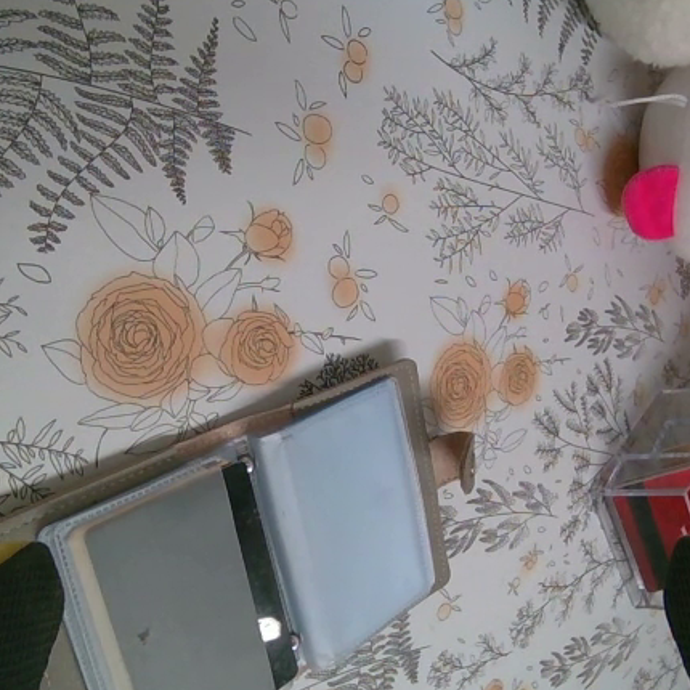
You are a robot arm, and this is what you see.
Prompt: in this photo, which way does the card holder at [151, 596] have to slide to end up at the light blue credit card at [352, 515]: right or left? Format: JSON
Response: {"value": "right"}

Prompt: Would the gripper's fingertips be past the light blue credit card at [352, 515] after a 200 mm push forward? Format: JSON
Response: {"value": true}

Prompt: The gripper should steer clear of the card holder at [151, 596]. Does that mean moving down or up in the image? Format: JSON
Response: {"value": "up"}

